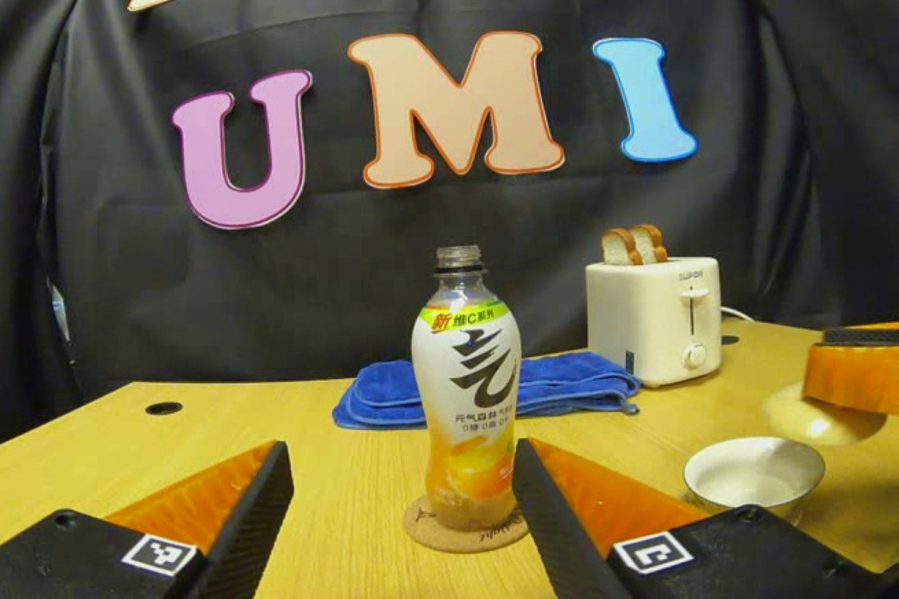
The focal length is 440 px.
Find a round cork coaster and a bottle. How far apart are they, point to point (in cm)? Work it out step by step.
Round cork coaster: at (426, 530), depth ≈ 22.6 cm
Bottle: at (463, 331), depth ≈ 20.7 cm
Offset in the image plane ≈ 15.7 cm
Depth offset = 22.6 − 20.7 = 1.9 cm
Distance = √(offset in the image plane² + depth offset²) = √(15.7² + 1.9²) = 15.8 cm
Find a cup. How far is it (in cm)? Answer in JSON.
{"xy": [730, 462], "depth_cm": 17.3}
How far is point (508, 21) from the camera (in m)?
0.721
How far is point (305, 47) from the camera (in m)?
0.715
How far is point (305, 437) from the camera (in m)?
0.413
